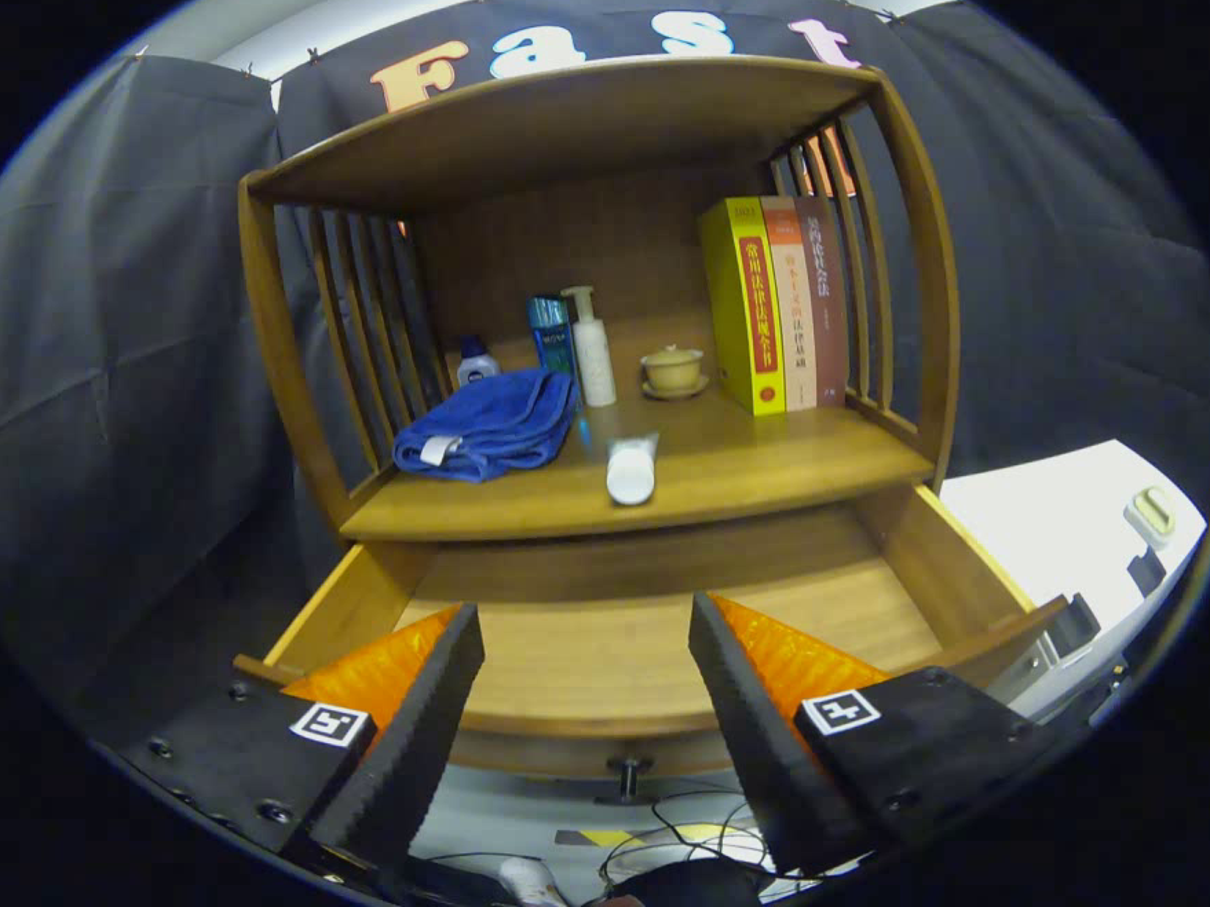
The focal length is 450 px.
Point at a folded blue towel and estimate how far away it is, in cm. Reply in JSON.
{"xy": [487, 425], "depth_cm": 44.6}
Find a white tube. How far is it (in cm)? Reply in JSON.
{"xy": [633, 467], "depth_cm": 34.6}
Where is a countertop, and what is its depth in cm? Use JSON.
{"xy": [763, 467], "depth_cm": 36.9}
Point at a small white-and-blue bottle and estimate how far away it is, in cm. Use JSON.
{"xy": [476, 359], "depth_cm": 62.4}
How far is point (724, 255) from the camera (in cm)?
46.2
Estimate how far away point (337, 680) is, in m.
0.08
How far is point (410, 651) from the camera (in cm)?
10.7
